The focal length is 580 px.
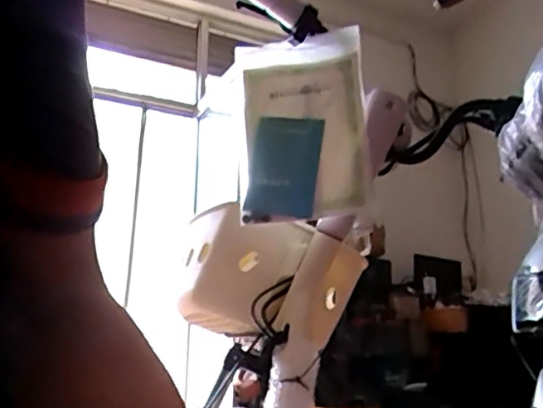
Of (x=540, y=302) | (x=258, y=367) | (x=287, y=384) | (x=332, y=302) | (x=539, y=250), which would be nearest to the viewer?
(x=287, y=384)

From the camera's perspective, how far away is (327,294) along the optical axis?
1076mm

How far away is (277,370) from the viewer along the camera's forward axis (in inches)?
34.76

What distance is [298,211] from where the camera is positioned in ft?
3.18

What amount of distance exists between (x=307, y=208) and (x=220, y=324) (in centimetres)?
26.0

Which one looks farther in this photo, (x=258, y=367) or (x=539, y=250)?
(x=539, y=250)

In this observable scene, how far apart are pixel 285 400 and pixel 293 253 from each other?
0.846 ft

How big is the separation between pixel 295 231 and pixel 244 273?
11.6 cm

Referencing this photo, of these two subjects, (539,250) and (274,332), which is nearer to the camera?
(274,332)

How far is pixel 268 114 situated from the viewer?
3.412 ft

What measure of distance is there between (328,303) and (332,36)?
48.0 centimetres

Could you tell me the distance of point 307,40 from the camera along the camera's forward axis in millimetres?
1029

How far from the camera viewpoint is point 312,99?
1024 mm

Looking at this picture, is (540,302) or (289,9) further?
(540,302)

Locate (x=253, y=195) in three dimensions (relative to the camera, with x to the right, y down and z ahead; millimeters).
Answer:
(-31, -15, 1000)

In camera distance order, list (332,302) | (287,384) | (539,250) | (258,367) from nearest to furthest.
(287,384) < (258,367) < (332,302) < (539,250)

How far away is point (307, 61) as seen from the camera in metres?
1.04

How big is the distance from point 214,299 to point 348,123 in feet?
1.27

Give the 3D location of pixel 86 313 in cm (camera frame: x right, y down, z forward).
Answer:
(-8.9, 5.2, 28.0)

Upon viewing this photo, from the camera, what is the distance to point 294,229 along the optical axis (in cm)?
102.2

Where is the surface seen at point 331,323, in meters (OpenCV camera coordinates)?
(0.111, 0.221, 1.082)

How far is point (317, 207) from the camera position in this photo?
3.155 ft

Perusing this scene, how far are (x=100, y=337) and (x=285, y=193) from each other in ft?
2.36
